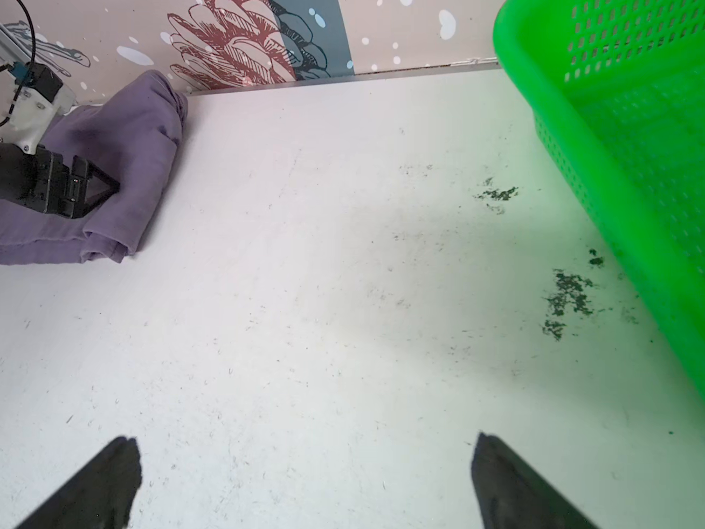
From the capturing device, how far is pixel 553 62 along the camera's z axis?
0.300 metres

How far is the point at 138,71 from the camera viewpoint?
558 millimetres

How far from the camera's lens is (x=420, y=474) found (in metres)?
0.241

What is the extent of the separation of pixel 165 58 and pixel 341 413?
551 millimetres

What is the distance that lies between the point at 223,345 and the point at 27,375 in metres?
0.253

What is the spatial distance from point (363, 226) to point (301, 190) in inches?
3.28

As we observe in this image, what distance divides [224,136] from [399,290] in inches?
12.06

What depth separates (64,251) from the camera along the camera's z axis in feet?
1.353

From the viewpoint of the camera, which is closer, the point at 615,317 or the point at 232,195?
the point at 615,317

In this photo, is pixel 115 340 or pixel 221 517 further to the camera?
pixel 115 340

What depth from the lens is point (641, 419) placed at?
230 mm

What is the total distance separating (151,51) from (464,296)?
56.5 centimetres

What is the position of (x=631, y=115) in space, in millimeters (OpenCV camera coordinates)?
(212, -108, 307)

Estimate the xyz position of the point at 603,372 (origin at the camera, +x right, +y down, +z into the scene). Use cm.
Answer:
(14.8, 6.0, 24.3)

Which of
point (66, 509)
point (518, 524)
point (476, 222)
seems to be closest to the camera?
point (66, 509)

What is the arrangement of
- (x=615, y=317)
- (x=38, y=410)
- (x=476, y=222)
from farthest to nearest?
(x=38, y=410) > (x=476, y=222) > (x=615, y=317)

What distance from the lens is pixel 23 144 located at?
0.348 metres

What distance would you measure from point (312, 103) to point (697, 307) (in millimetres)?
378

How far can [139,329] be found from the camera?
1.139ft

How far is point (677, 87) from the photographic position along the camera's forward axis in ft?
1.004

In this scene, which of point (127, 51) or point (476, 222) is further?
point (127, 51)

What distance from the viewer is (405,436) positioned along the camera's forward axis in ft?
0.827

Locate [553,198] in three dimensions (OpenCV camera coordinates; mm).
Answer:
(151, -48, 299)
